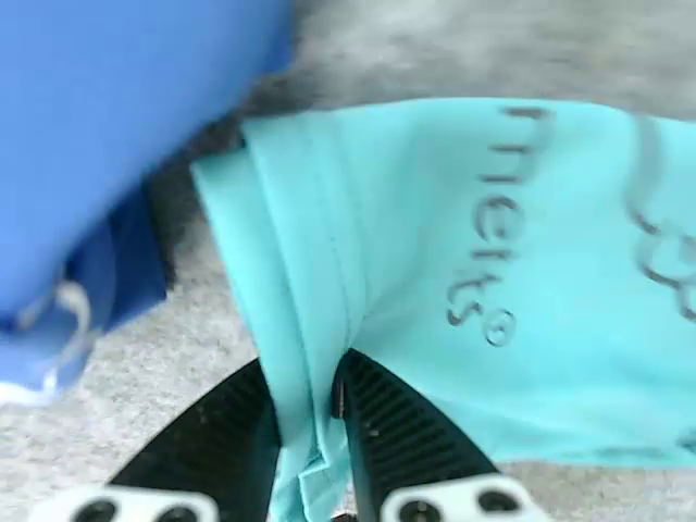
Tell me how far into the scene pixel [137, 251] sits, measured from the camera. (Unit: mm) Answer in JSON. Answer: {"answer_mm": 134}
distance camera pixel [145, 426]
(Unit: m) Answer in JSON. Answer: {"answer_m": 0.201}
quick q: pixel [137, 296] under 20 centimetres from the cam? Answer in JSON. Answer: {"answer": true}
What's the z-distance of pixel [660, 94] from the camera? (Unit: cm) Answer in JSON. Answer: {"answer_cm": 11.7}
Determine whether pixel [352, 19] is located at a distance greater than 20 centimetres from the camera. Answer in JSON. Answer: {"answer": false}
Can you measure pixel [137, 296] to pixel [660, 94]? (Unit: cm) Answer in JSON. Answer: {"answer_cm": 14.3}
